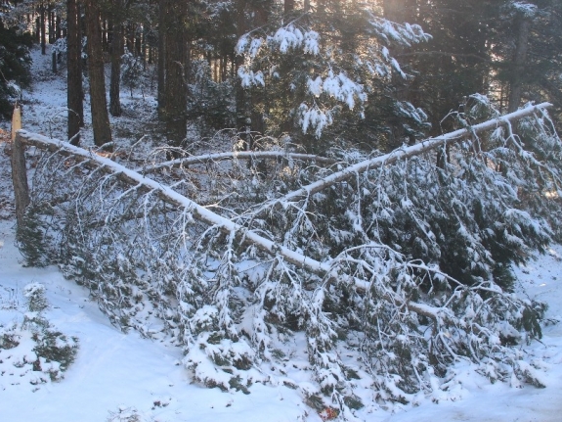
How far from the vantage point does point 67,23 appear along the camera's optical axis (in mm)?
12693

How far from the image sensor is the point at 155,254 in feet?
18.7

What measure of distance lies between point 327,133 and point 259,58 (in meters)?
2.04

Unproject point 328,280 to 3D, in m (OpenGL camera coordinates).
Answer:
(0.61, -0.88, -5.48)

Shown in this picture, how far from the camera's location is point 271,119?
9853mm

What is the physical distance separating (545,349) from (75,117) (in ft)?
39.7

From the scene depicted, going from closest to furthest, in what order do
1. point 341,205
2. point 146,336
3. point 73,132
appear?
point 146,336 → point 341,205 → point 73,132

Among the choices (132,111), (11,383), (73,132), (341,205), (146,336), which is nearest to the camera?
(11,383)

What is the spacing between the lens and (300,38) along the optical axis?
305 inches

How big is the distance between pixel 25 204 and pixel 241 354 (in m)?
4.45

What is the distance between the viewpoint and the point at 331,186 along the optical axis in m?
7.02

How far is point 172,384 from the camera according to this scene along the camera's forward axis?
467 cm

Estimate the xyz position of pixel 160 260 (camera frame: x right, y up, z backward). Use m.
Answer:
(-1.51, -0.63, -5.42)

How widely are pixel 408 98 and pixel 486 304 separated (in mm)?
9414

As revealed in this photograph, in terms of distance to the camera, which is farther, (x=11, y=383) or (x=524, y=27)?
(x=524, y=27)

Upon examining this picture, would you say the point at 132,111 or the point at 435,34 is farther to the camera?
the point at 132,111

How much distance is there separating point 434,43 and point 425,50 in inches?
15.2

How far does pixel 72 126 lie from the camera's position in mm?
12465

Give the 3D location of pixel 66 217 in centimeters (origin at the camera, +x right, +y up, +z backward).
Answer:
(-308, -10, -623)

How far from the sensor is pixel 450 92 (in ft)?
44.6

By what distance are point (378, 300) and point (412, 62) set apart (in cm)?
1251

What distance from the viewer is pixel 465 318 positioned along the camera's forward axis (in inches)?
206
